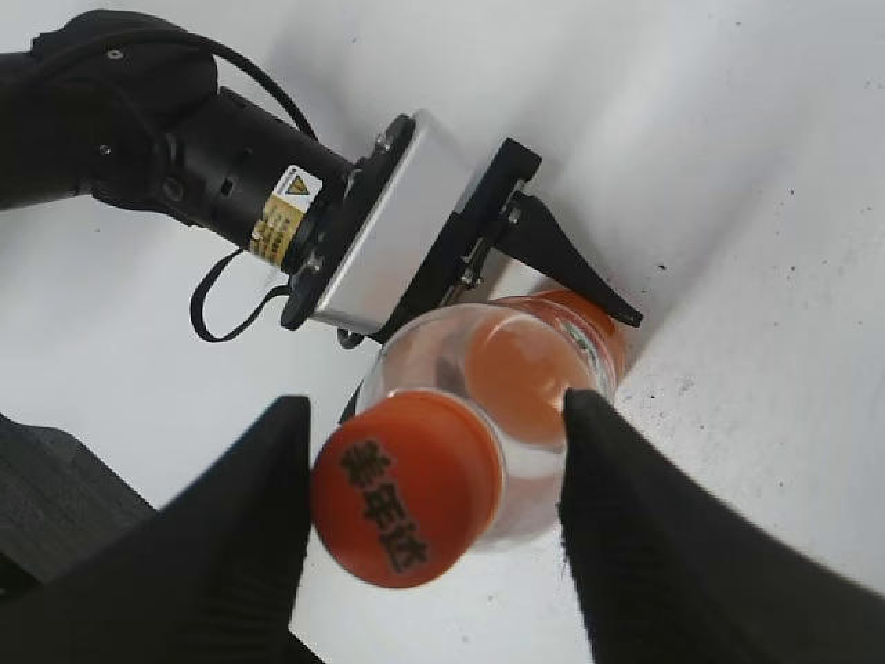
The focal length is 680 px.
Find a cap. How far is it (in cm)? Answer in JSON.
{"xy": [404, 487], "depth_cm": 10.5}
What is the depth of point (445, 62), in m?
0.351
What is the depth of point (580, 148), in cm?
33.1
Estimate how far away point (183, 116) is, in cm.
26.3
